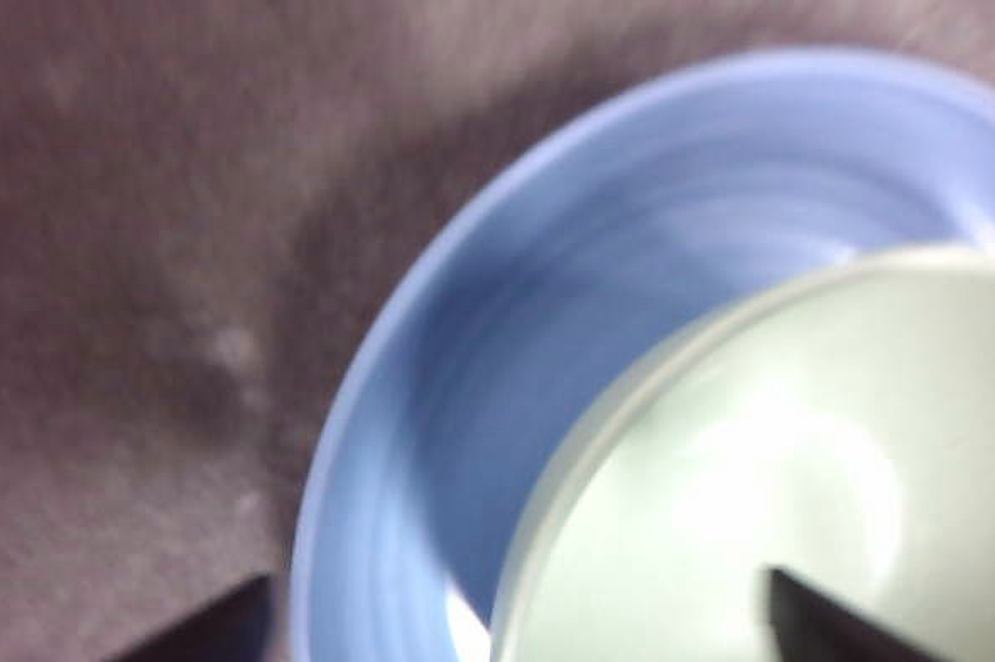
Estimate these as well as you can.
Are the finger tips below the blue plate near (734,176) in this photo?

yep

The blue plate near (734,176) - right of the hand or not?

yep

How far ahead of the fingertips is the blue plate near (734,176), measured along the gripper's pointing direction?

~5.7 centimetres

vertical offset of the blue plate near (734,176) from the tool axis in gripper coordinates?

up 6.0 centimetres

